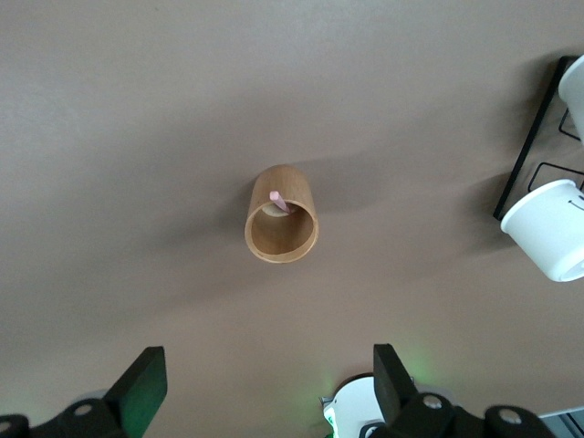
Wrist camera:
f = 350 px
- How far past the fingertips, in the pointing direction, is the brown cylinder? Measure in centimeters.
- roughly 29.6 centimeters
